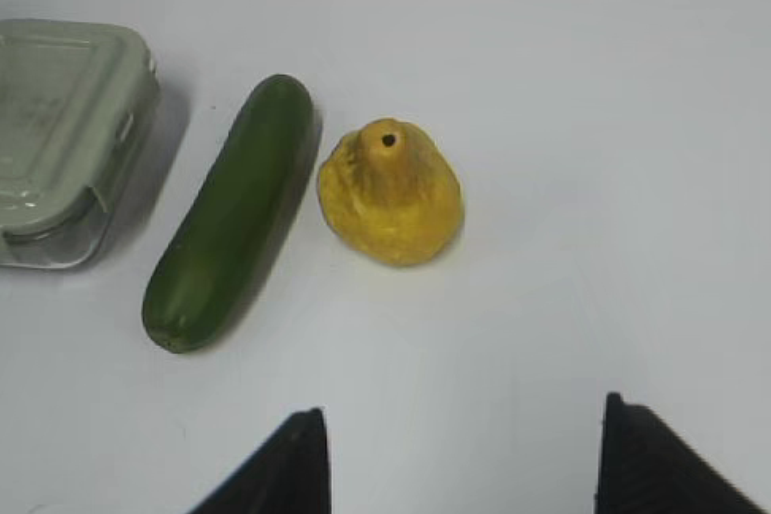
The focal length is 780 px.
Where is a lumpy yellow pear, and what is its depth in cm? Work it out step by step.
Location: (391, 195)
Edges: (347, 134), (431, 257)
Apparent size = sqrt((431 - 347)^2 + (257 - 134)^2) = 149 px
Actual size: about 7.3 cm
Depth = focal length * actual size / apparent size = 780 * 7.3 / 149 = 38.2 cm
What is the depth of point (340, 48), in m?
0.506
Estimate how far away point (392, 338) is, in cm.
38.8
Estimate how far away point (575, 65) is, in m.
0.502
